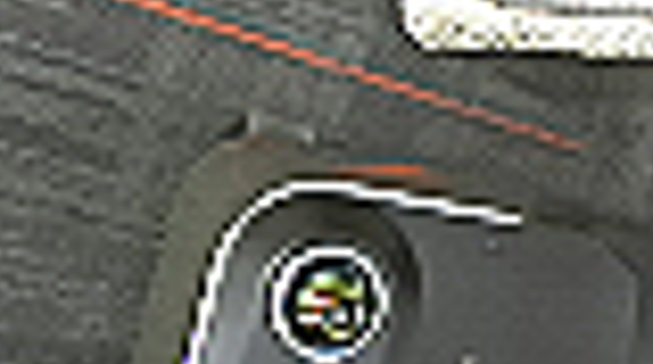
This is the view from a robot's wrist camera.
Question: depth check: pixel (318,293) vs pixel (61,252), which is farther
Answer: Pixel (61,252)

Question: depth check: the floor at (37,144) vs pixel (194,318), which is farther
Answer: The floor at (37,144)

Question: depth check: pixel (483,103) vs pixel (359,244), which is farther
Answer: Pixel (483,103)

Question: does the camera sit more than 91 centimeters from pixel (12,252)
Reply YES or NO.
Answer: NO

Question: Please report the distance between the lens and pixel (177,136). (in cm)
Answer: 60.9 centimeters

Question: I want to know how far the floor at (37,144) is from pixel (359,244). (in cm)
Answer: 33.0 centimeters

